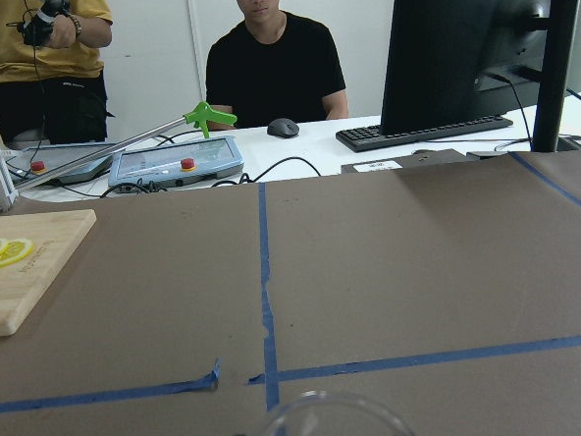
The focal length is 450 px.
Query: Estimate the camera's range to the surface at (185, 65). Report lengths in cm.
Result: 242.6 centimeters
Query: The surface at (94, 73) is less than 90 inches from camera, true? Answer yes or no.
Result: yes
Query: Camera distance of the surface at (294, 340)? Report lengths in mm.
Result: 390 millimeters
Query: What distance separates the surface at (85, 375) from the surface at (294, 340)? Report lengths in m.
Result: 0.174 meters
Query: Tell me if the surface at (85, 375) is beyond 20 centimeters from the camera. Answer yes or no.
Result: yes
